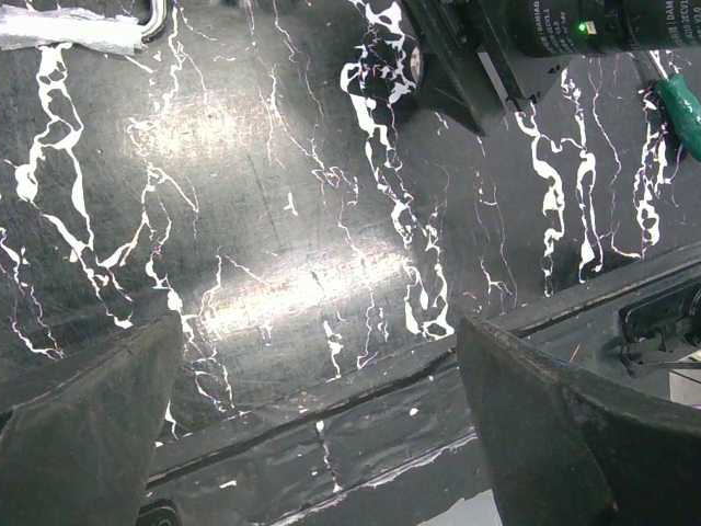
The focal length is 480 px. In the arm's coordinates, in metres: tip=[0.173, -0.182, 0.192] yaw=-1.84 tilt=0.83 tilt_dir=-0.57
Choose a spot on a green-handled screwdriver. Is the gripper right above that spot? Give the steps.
Green-handled screwdriver: at (696, 125)
Going straight down, the gripper lands at: (235, 269)
Gap right in the picture ≈ 0.395 m
Gap up in the picture ≈ 0.118 m
Picture right, in the arm's axes = (cos(yaw), sin(yaw)) = (cos(-1.84), sin(-1.84)) = (-0.266, -0.964)
Picture up, in the arm's axes = (-sin(yaw), cos(yaw)) = (0.964, -0.266)
Move = gap right × picture right + gap up × picture up = 0.395 × (-0.266, -0.964) + 0.118 × (0.964, -0.266) = (0.009, -0.412) m
Target = tip + move = (0.173, -0.182) + (0.009, -0.412) = (0.182, -0.594) m
Distance to move = √(0.009² + (-0.412)²) = 0.412 m
Lined up (within 0.02 m)? 0.412 ≥ 0.02, so no
